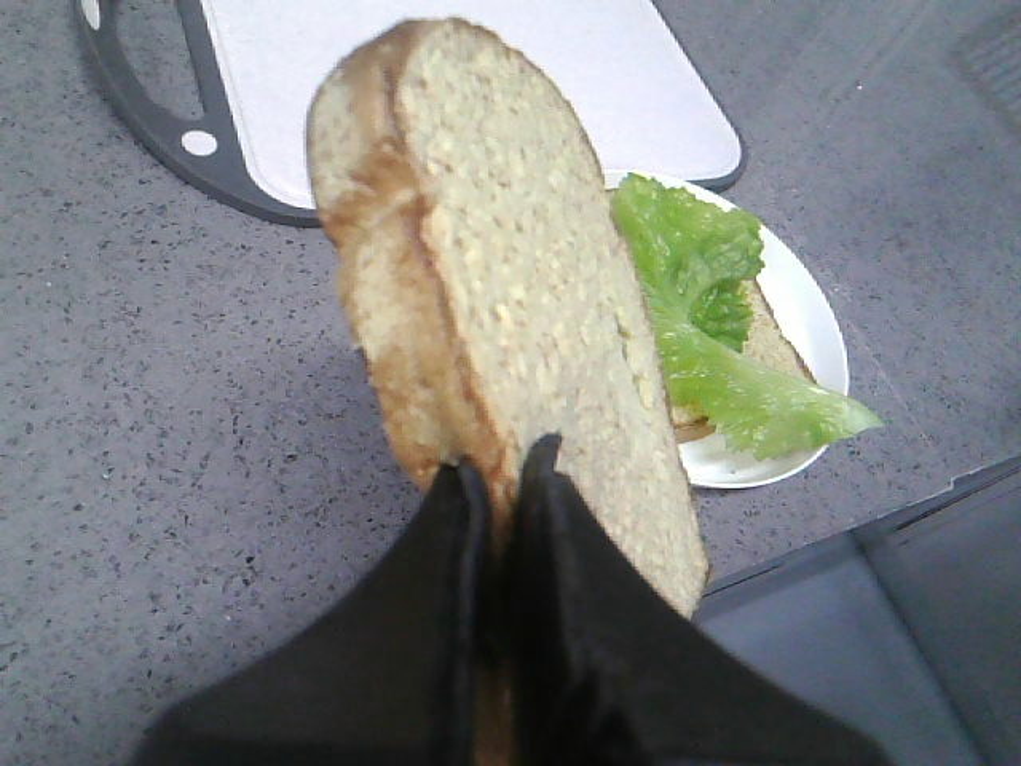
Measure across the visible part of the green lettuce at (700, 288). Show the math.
Actual size ≈ 15.2 cm
Edge pixels: (631, 174), (799, 449)
Size in pixels = √((799 - 631)² + (449 - 174)²) = 322 px
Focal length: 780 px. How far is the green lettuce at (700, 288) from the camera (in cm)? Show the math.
Depth = focal length · actual size / size in pixels = 780 · 15.2 / 322 = 36.8 cm
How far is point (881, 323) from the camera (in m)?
0.455
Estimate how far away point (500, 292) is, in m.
0.128
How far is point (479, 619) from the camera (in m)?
0.103
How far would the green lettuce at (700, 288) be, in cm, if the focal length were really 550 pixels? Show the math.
Depth = focal length · actual size / size in pixels = 550 · 15.2 / 322 = 26.0 cm
